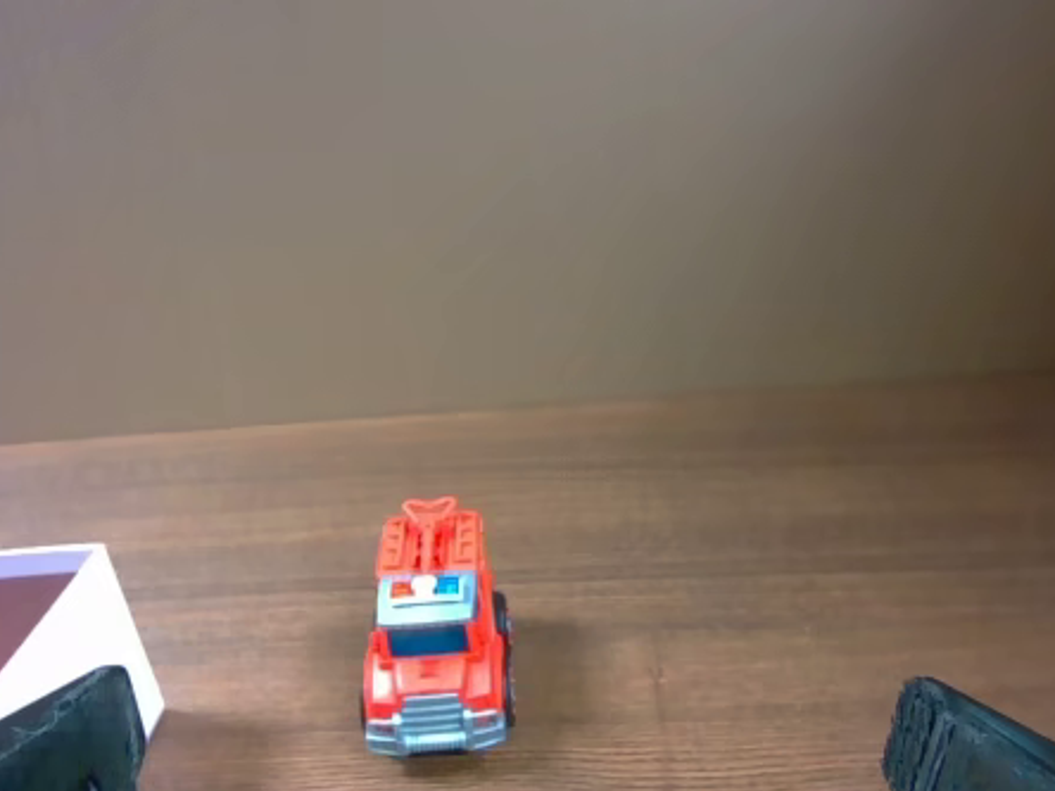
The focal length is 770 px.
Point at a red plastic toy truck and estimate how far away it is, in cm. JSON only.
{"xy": [436, 697], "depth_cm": 29.8}
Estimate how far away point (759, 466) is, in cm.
52.0
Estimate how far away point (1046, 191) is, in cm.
56.6
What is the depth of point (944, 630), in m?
0.37
